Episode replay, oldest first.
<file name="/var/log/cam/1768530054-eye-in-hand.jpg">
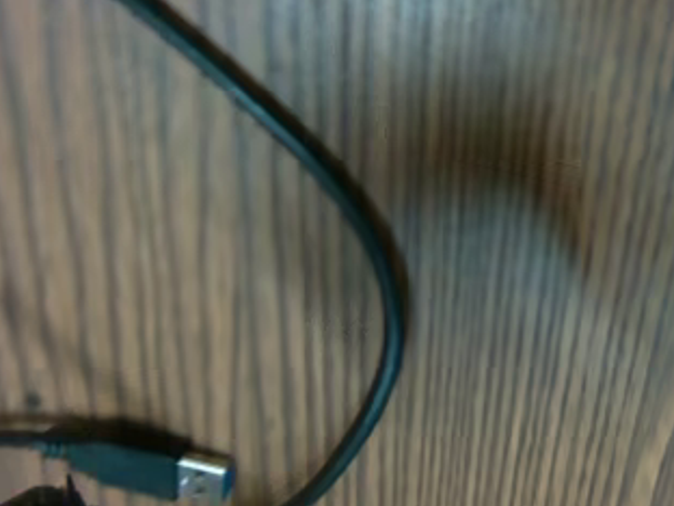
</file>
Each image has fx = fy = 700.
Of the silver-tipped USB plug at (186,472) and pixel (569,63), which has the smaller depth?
Pixel (569,63).
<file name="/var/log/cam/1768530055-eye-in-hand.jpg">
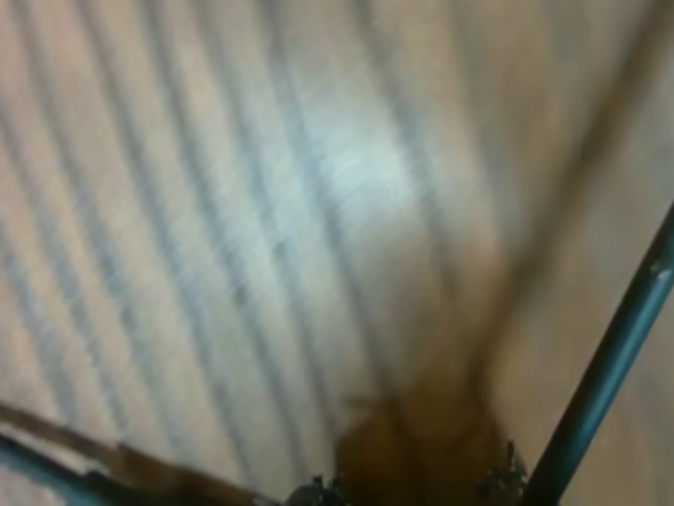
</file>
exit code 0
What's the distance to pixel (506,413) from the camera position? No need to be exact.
9 centimeters.
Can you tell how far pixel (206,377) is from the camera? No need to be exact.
11 centimeters.
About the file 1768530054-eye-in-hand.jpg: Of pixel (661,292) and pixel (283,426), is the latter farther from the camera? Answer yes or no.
Yes.
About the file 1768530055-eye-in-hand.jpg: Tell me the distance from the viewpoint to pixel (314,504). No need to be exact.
8 centimeters.
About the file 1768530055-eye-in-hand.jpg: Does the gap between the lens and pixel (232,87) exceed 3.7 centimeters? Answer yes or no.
Yes.
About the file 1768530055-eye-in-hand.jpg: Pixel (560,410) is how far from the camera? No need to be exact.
9 centimeters.
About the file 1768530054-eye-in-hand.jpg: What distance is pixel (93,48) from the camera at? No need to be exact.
15 centimeters.
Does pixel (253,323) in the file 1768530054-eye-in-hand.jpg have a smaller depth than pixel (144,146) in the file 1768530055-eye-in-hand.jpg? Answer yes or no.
No.
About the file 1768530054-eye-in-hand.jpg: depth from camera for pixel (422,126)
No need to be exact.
13 centimeters.
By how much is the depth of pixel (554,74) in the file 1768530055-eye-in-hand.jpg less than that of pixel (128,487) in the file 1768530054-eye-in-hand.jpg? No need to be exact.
11 centimeters.
